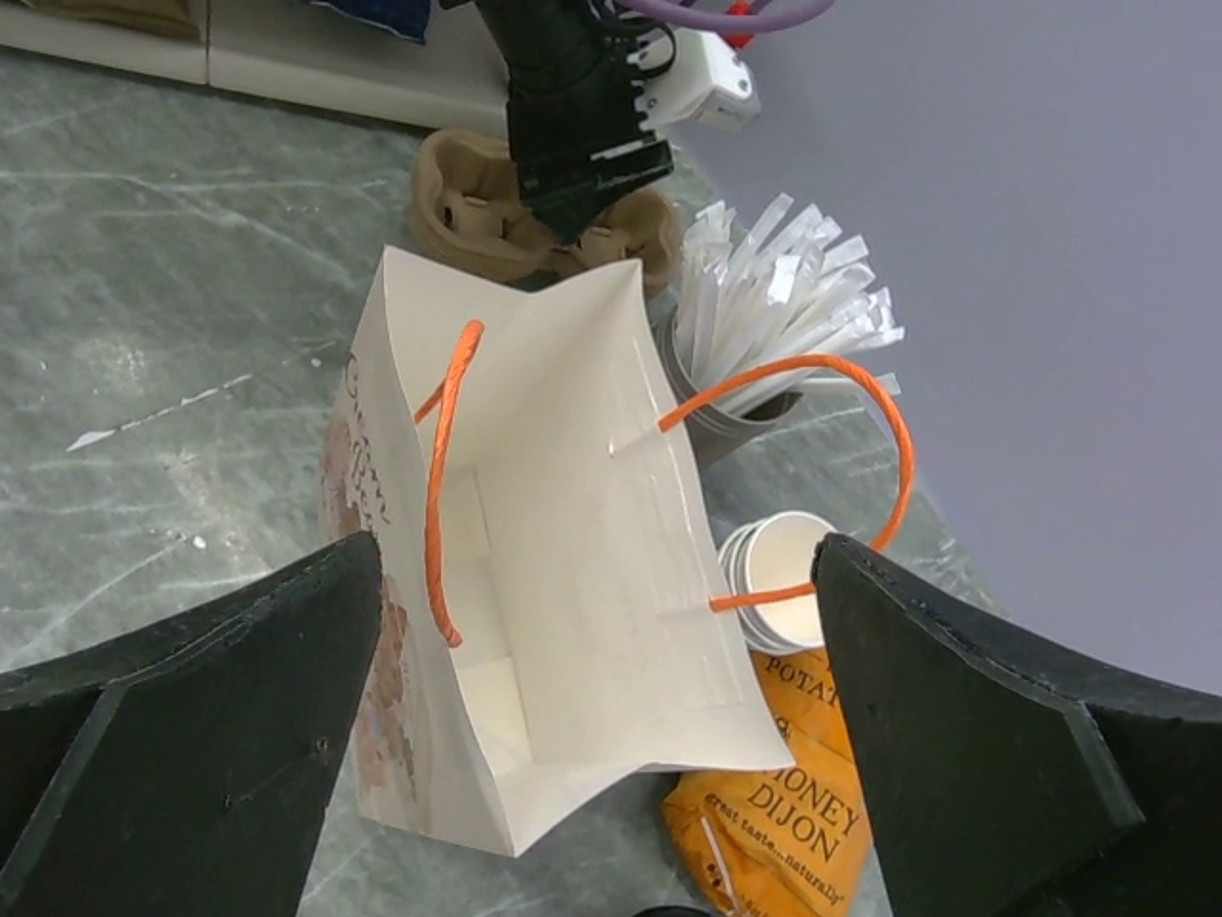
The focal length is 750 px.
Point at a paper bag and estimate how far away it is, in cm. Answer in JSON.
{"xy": [596, 669], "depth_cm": 39.1}
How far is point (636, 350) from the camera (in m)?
0.315
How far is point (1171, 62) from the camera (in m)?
0.476
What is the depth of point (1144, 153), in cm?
50.6
